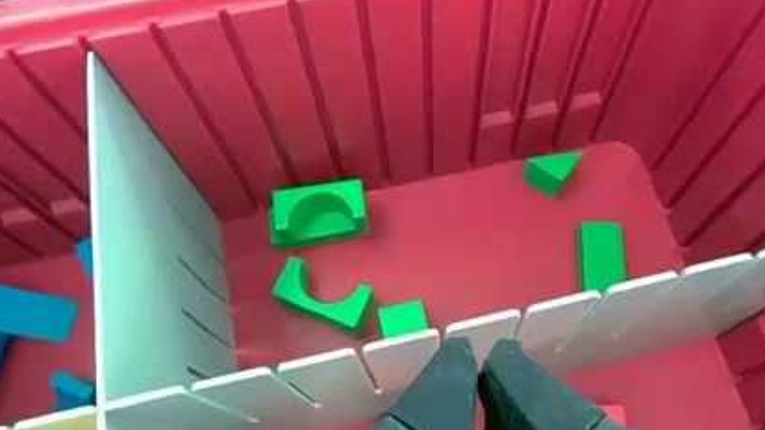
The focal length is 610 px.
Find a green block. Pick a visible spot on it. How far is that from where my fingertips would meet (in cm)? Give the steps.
Where the fingertips would meet: pixel (488, 369), depth ≈ 10.9 cm
Green block: pixel (319, 212), depth ≈ 33.2 cm
Forward = object depth - fingertip depth = 33.2 - 10.9 = 22.3 cm
Right of the fingertips ≈ -7.1 cm
Down from the fingertips ≈ -4.8 cm
Total distance = sqrt(forward^2 + right^2 + down^2) = sqrt(22.3^2 + (-7.1)^2 + (-4.8)^2) = 23.9 cm
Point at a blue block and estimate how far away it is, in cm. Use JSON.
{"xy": [28, 314], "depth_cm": 30.7}
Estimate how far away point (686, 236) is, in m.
0.337
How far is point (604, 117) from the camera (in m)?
0.344
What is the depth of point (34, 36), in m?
0.212
